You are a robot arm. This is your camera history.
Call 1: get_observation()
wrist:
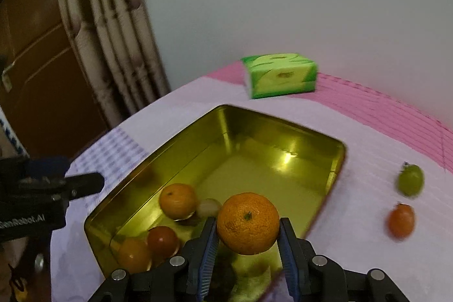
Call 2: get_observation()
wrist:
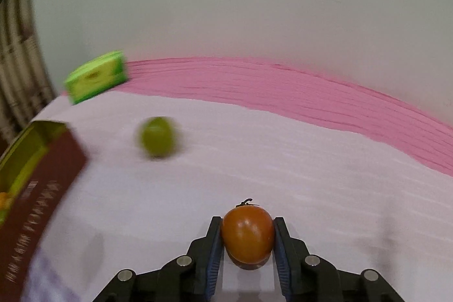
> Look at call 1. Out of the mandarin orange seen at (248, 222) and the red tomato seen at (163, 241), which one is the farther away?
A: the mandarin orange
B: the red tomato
B
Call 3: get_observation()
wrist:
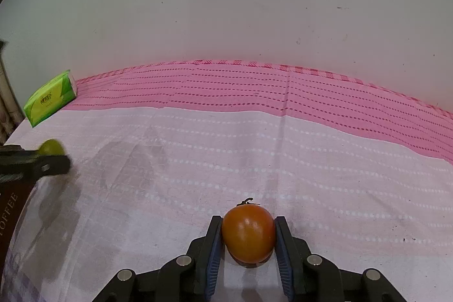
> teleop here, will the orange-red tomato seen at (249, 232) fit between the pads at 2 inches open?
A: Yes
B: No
A
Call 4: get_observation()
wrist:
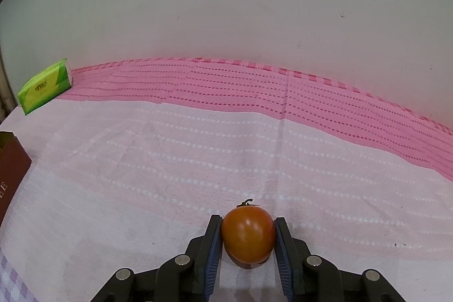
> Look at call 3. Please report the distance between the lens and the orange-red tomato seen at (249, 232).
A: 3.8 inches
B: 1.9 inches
A
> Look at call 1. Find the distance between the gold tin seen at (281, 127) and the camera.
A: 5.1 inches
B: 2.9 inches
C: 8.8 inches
C
